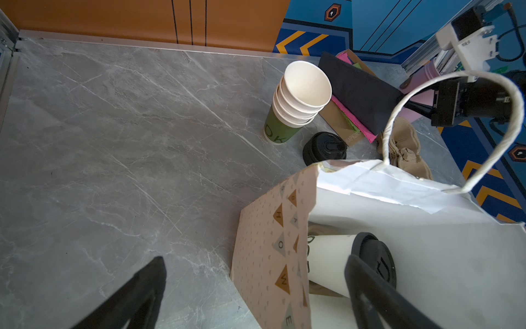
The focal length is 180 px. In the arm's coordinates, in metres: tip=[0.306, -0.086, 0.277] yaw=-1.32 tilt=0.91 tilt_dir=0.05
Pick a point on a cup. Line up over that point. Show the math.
Cup: at (329, 249)
Spot straight below the gripper: (217, 254)
Gap right in the picture ≈ 0.151 m
Gap up in the picture ≈ 0.006 m
Picture right, in the arm's axes = (cos(yaw), sin(yaw)) = (cos(-1.32), sin(-1.32)) = (0.248, -0.969)
Picture up, in the arm's axes = (-sin(yaw), cos(yaw)) = (0.969, 0.248)
Move = gap right · picture right + gap up · picture up = 0.151 · (0.248, -0.969) + 0.006 · (0.969, 0.248) = (0.043, -0.145) m
Goal = tip + move = (0.306, -0.086) + (0.043, -0.145) = (0.349, -0.231) m
Distance to move = √(0.043² + (-0.145)²) = 0.151 m
Lined up before moving (within 0.02 m)? 0.151 ≥ 0.02, so no
